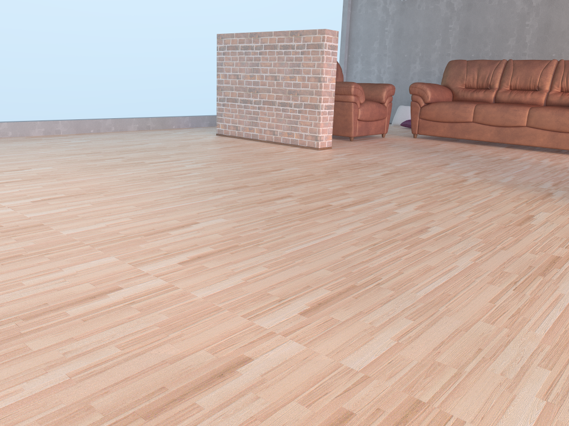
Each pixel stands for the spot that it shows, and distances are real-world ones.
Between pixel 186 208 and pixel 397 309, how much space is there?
1.27 meters

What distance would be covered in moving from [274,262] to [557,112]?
439cm

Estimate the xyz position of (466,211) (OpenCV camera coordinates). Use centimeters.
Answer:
(92, -1, 248)

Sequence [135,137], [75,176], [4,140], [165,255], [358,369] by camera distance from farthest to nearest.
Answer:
[135,137], [4,140], [75,176], [165,255], [358,369]

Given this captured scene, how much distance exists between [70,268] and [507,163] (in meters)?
3.74

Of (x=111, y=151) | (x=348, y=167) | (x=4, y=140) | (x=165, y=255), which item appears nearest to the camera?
(x=165, y=255)

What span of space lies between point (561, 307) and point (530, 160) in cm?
341

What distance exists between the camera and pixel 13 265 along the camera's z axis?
1.56m

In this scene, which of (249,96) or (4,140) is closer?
(4,140)

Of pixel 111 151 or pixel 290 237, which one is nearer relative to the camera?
pixel 290 237

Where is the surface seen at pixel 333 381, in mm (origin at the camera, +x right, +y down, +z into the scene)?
(101, 349, 1019)

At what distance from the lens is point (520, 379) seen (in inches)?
41.5

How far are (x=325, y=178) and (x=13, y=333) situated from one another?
230 centimetres

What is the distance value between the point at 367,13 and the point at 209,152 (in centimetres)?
512

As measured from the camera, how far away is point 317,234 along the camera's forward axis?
2.00 meters

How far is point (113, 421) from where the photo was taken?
0.87 metres

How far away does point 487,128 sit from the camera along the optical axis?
5377 millimetres

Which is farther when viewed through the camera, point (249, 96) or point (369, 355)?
point (249, 96)

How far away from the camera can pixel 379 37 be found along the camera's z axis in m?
7.91

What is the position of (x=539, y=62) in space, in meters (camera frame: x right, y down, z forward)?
(2.93, -1.73, 5.66)

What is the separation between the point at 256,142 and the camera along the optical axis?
16.3 ft

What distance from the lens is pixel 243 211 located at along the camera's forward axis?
231 cm

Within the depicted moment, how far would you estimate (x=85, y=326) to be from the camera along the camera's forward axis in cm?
120
